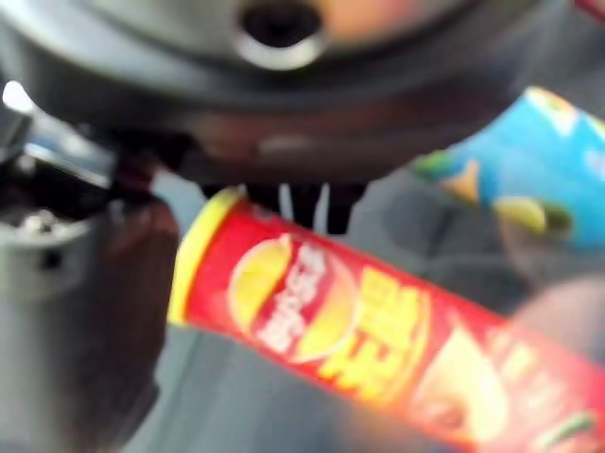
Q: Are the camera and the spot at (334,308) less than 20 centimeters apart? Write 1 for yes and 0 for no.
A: 1
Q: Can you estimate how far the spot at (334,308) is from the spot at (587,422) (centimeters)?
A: Estimated: 10.7 centimeters.
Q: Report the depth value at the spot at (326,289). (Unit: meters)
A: The spot at (326,289) sits about 0.113 meters away.
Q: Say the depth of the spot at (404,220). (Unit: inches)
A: 12.6 inches, roughly.
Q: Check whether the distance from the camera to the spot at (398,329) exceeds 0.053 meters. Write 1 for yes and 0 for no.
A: 1
